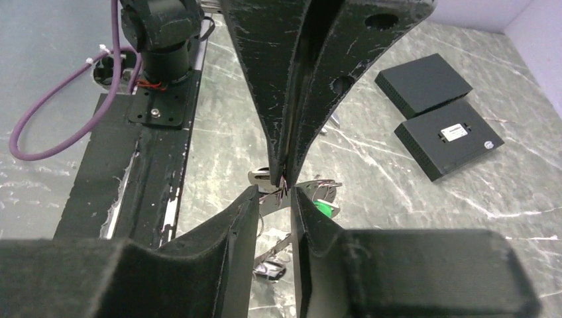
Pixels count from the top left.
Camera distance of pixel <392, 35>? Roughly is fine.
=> 8 centimetres
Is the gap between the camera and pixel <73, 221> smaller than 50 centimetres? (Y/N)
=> Y
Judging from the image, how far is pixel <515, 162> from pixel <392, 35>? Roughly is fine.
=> 55 centimetres
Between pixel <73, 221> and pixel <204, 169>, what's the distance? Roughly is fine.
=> 15 centimetres
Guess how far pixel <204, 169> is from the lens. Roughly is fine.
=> 37 centimetres
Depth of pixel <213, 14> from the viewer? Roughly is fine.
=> 53 centimetres
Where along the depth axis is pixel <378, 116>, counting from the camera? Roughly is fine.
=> 48 centimetres
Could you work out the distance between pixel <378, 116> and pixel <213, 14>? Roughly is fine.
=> 35 centimetres
